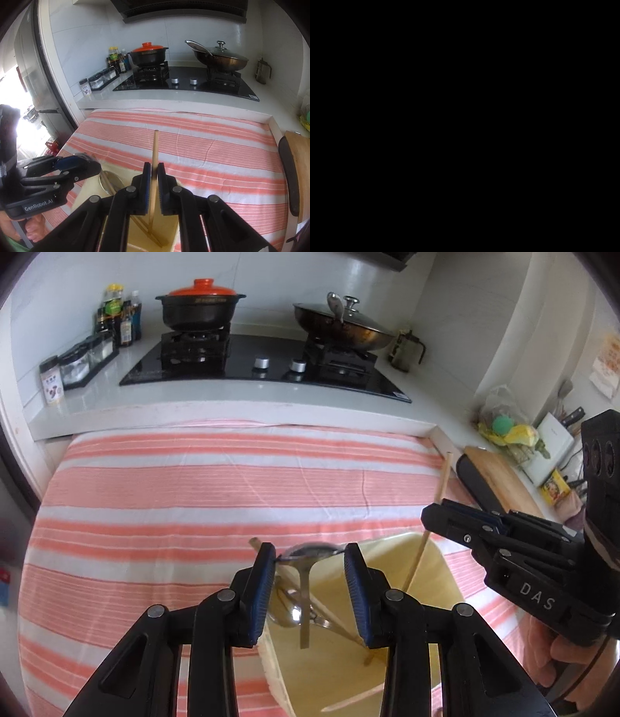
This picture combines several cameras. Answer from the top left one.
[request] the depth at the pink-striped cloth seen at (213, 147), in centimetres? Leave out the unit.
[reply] 31.9
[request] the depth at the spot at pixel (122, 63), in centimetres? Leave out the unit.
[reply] 81.9
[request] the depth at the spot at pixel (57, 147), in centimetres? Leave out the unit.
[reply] 129.9
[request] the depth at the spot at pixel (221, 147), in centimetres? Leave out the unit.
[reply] 31.3
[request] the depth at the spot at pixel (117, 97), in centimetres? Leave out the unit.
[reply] 52.8
